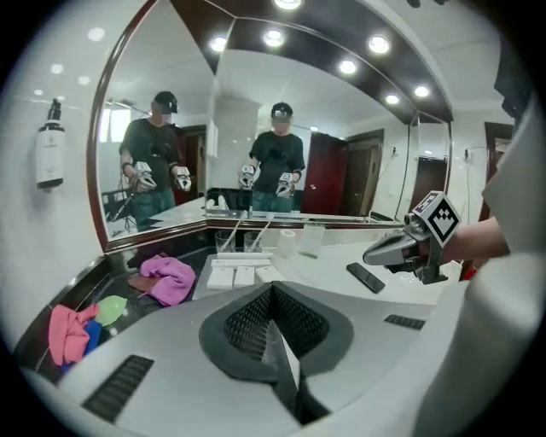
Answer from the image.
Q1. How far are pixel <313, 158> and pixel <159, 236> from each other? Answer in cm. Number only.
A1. 207

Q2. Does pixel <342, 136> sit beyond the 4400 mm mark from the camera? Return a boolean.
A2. False

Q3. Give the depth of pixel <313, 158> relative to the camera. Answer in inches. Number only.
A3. 73

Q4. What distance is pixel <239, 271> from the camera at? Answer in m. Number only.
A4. 0.35

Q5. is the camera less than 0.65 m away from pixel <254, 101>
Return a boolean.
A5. False

